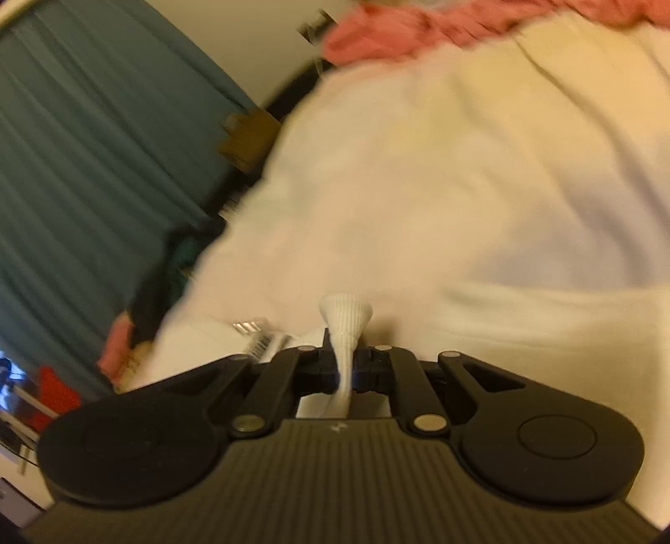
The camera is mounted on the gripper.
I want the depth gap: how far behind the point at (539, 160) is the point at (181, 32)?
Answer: Estimated 104.0 cm.
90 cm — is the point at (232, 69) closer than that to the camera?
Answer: No.
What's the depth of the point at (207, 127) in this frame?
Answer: The depth is 137.8 cm.
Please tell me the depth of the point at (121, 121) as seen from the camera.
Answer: 107.5 cm from the camera.
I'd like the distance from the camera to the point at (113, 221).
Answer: Somewhere near 108.6 cm.
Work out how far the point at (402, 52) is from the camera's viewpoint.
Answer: It's 44.7 cm away.
